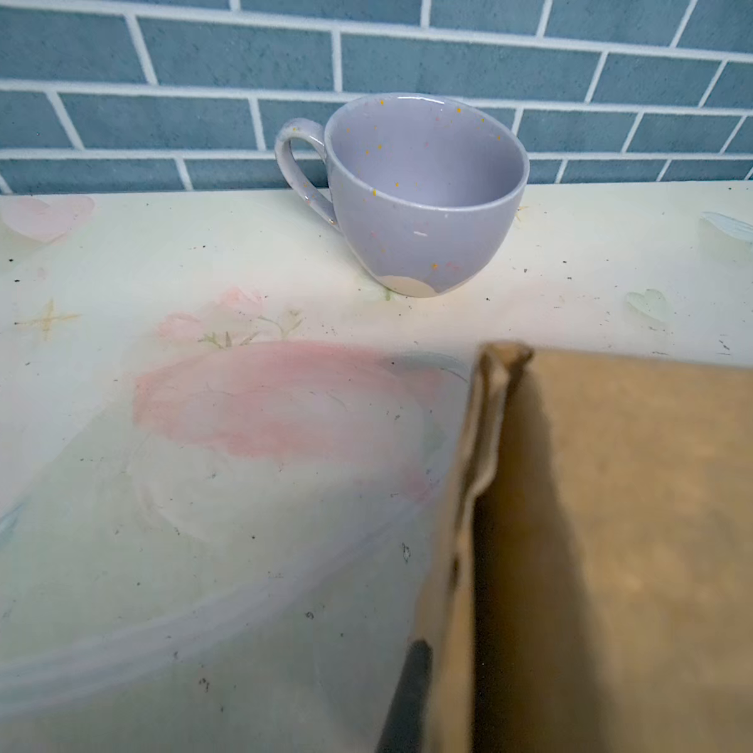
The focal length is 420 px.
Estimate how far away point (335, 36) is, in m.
0.30
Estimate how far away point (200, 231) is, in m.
0.30
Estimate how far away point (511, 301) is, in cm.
30.1
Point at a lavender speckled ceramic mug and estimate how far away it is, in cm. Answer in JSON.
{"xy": [426, 165], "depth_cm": 29.7}
